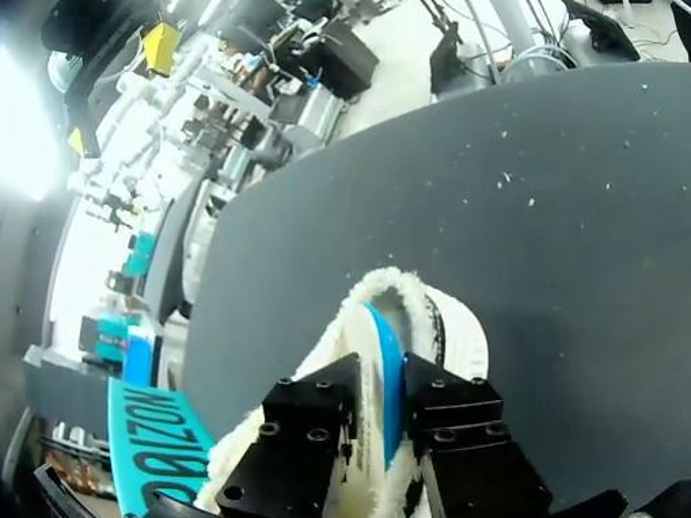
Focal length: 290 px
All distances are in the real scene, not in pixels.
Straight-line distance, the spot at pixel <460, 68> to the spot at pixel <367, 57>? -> 141.4 cm
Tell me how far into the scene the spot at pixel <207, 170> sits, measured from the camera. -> 109.4 cm
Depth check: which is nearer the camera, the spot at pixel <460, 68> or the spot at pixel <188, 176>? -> the spot at pixel <460, 68>
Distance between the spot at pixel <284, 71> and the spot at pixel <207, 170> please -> 125.2 cm
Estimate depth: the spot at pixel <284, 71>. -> 180.0 cm
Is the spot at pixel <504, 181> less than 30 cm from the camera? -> yes
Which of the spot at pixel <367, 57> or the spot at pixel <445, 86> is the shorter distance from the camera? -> the spot at pixel <445, 86>
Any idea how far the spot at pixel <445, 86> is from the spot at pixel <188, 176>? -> 452.2 cm
